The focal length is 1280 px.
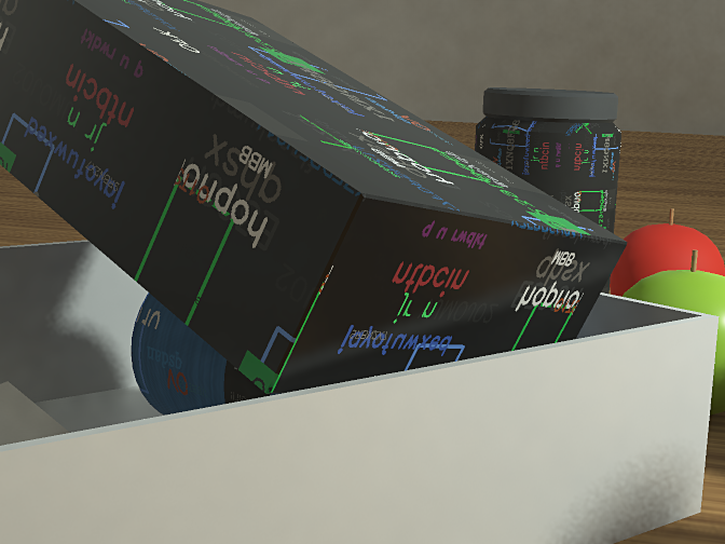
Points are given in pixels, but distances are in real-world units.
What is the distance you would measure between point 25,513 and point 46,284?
295 mm

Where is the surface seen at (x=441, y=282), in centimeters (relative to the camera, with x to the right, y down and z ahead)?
(2.3, 0.3, 37.3)

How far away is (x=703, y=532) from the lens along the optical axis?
0.47 metres

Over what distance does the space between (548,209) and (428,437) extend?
100 mm

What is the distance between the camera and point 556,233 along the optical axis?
15.99 inches

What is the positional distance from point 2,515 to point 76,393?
31.1 centimetres

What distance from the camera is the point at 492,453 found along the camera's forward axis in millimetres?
397

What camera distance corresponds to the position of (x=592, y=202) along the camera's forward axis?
0.66 m

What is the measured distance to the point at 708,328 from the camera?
470mm

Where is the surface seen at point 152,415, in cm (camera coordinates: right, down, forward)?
(-9.3, 6.3, 56.6)

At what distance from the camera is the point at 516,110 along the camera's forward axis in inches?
25.90

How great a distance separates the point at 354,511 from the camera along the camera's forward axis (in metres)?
0.36

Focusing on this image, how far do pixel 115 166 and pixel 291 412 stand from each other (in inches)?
3.92

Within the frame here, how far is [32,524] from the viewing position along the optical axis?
0.29m

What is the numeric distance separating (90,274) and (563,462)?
25.8cm

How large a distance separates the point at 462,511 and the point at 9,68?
0.20 meters

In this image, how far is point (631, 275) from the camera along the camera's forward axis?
0.79m

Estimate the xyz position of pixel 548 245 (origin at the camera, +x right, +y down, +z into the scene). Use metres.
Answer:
(0.059, -0.008, 0.407)
